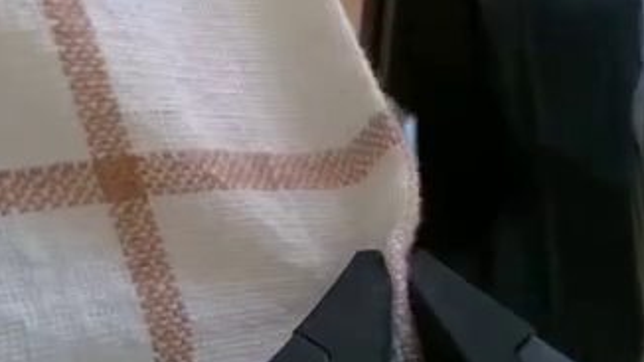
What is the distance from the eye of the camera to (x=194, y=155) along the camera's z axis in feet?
0.489

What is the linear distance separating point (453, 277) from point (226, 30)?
9.7 centimetres

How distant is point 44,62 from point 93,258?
0.046 metres

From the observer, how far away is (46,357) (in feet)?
0.431

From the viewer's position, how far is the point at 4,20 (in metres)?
0.140

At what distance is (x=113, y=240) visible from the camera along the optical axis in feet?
0.470

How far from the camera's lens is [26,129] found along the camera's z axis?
0.141 m

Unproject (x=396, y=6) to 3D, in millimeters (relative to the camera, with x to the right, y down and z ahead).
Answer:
(30, -71, 261)

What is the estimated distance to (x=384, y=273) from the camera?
0.093 m

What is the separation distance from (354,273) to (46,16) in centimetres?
9.9

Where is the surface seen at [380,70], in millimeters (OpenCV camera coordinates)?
(23, -44, 254)

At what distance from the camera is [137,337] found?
0.455ft

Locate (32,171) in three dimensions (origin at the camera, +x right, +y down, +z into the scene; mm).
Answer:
(-64, -2, 141)

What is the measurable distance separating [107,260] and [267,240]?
0.118ft

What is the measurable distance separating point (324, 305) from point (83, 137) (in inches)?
3.41

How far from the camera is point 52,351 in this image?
0.132 metres

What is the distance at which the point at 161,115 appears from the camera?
5.87 inches
